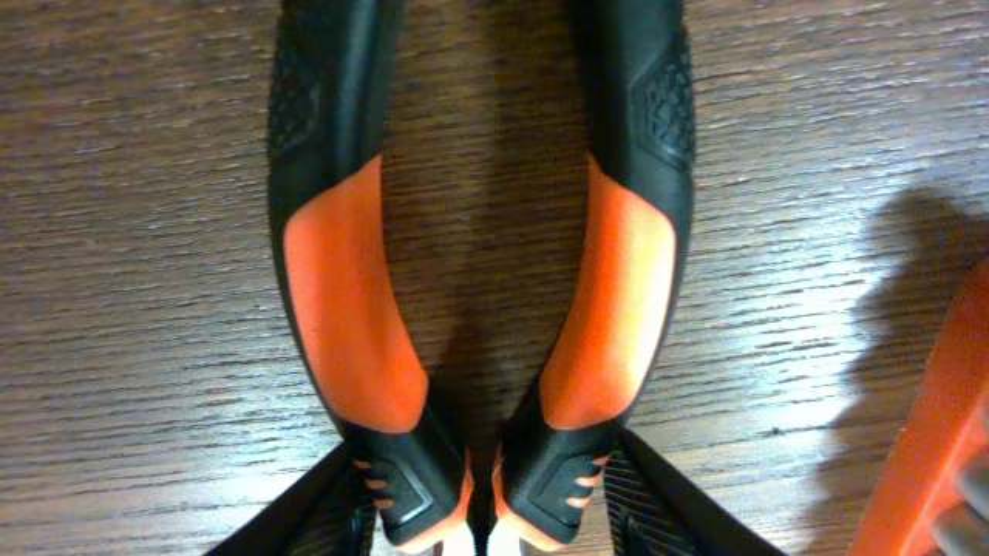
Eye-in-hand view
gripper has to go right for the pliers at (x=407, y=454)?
Nope.
